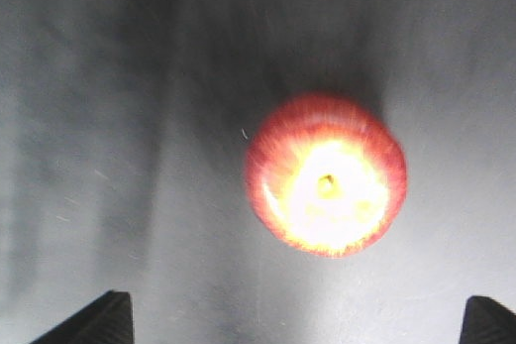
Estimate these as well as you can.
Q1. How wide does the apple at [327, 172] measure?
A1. 2.8 inches

